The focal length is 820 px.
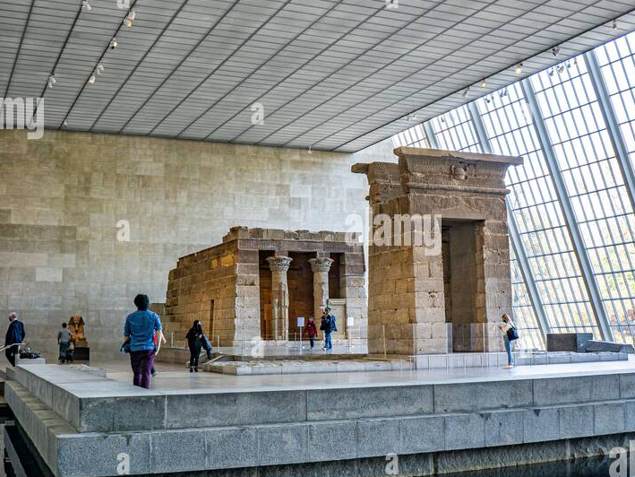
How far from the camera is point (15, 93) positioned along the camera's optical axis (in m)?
33.7

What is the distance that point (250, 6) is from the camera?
25.0m

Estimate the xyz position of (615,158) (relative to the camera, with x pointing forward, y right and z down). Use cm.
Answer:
(3030, 1132, -306)

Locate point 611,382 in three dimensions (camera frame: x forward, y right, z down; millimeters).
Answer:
(11179, 4156, 2033)

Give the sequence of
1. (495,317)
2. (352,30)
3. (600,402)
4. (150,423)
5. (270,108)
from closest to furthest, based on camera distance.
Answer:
(150,423) < (600,402) < (495,317) < (352,30) < (270,108)

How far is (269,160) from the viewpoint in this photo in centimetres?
4240

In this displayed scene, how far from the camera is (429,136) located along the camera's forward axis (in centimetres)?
4197

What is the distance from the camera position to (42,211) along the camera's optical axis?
38111mm

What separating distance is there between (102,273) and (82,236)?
6.29 ft

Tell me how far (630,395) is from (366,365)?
23.4 ft

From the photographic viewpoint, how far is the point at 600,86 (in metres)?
29.8

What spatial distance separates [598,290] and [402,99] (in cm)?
1148

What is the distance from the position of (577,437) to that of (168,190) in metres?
31.7

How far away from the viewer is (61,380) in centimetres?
1271

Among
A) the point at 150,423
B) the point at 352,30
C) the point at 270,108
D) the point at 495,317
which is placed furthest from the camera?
the point at 270,108

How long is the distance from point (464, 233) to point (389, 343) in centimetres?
336

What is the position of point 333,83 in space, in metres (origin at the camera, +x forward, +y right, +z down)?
(32.59, 0.68, -6.08)

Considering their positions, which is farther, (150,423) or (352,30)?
(352,30)

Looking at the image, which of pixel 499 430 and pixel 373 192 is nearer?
pixel 499 430

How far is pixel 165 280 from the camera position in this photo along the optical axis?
3992 centimetres

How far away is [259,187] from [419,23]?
1744 cm

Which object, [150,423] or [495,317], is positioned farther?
[495,317]

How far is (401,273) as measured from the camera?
1835cm
